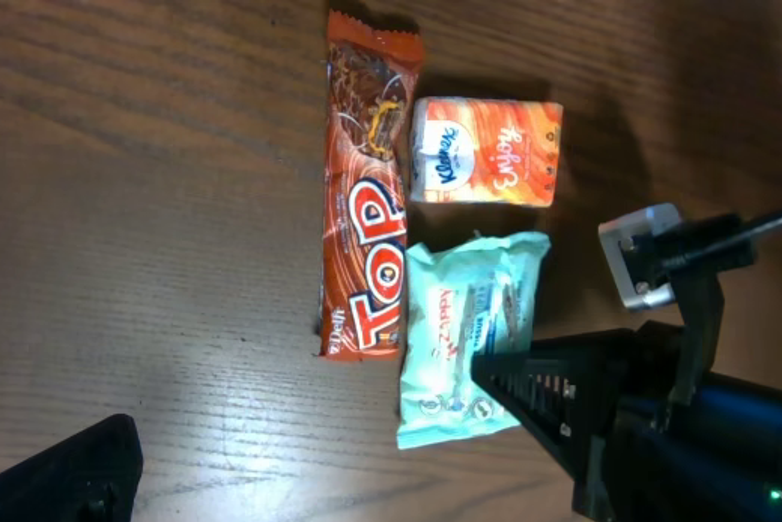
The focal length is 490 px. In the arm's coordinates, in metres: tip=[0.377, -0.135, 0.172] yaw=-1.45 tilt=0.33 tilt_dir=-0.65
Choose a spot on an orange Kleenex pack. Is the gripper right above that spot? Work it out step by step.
Orange Kleenex pack: at (489, 149)
Spot straight below the gripper: (289, 262)
Offset right in the image ≈ 0.098 m
Offset up in the image ≈ 0.062 m
Image right, in the arm's axes = (cos(yaw), sin(yaw)) = (cos(-1.45), sin(-1.45)) = (0.121, -0.993)
Image up, in the arm's axes = (-sin(yaw), cos(yaw)) = (0.993, 0.121)
Move = offset right * image right + offset up * image up = 0.098 * (0.121, -0.993) + 0.062 * (0.993, 0.121) = (0.073, -0.090) m
Target = tip + move = (0.377, -0.135) + (0.073, -0.090) = (0.450, -0.225) m
Distance to move = sqrt(0.073^2 + (-0.090)^2) = 0.116 m
Lined up (within 0.02 m)? 0.116 >= 0.02, so no
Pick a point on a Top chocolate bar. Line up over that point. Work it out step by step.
Top chocolate bar: at (366, 211)
Spot straight below the gripper: (289, 262)
Offset right in the image ≈ 0.038 m
Offset up in the image ≈ 0.030 m
Image right, in the arm's axes = (cos(yaw), sin(yaw)) = (cos(-1.45), sin(-1.45)) = (0.121, -0.993)
Image up, in the arm's axes = (-sin(yaw), cos(yaw)) = (0.993, 0.121)
Move = offset right * image right + offset up * image up = 0.038 * (0.121, -0.993) + 0.030 * (0.993, 0.121) = (0.034, -0.034) m
Target = tip + move = (0.377, -0.135) + (0.034, -0.034) = (0.411, -0.169) m
Distance to move = sqrt(0.034^2 + (-0.034)^2) = 0.048 m
Already lined up (within 0.02 m)? 0.048 >= 0.02, so no
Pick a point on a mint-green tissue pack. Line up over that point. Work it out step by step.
Mint-green tissue pack: at (468, 337)
Spot straight below the gripper: (289, 262)
Offset right in the image ≈ 0.091 m
Offset up in the image ≈ -0.036 m
Image right, in the arm's axes = (cos(yaw), sin(yaw)) = (cos(-1.45), sin(-1.45)) = (0.121, -0.993)
Image up, in the arm's axes = (-sin(yaw), cos(yaw)) = (0.993, 0.121)
Move = offset right * image right + offset up * image up = 0.091 * (0.121, -0.993) + (-0.036) * (0.993, 0.121) = (-0.025, -0.095) m
Target = tip + move = (0.377, -0.135) + (-0.025, -0.095) = (0.352, -0.230) m
Distance to move = sqrt((-0.025)^2 + (-0.095)^2) = 0.098 m
Already lined up (within 0.02 m)? 0.098 >= 0.02, so no
